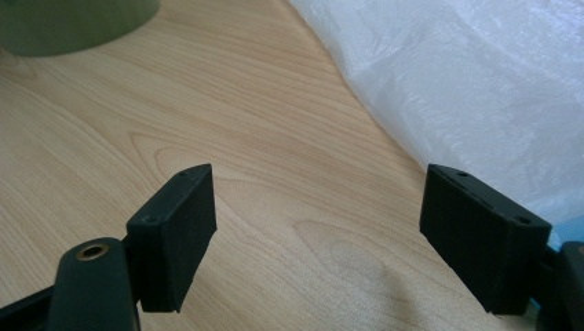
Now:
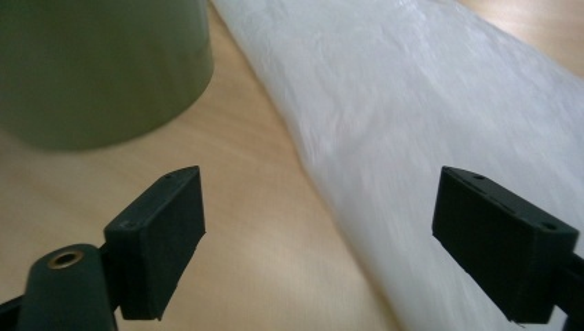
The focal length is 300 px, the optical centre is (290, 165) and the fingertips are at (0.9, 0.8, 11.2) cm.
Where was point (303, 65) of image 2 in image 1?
[347, 9]
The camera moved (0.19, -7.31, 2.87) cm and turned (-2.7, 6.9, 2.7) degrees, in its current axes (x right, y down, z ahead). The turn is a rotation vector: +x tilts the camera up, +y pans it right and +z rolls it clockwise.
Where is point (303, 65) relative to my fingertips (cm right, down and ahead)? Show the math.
Same point in image 1: (347, 9)
Lens distortion: small
Without the rotation = (347, 9) rotated by (2.7, -6.9, -2.7) degrees = (303, -9)
Shift in y = -9 - 65 = -74 px
Pixels from centre = -9 - 165 = -174 px
Depth = (focal length * move down - pixels from centre * move ahead) / shift = (300 * (-7.31) - (-174) * 2.87) / (-74) = (-2193 - (-499.38)) / (-74) = -1693.62 / (-74) = 22.9 cm
Right of the camera = (x - centre x) * depth / focal length = (303 - 290) * 22.9 / 300 = 1.0 cm
Down from the camera = (y - centre y) * depth / focal length = (65 - 165) * 22.9 / 300 = -7.6 cm
From the fingertips = (right, down, depth) - fingertips = (1.0, -7.6, 22.9) - (0.9, 0.8, 11.2) = (0.1, -8.4, 11.7) cm
Would the fingertips close on that exact spot? no
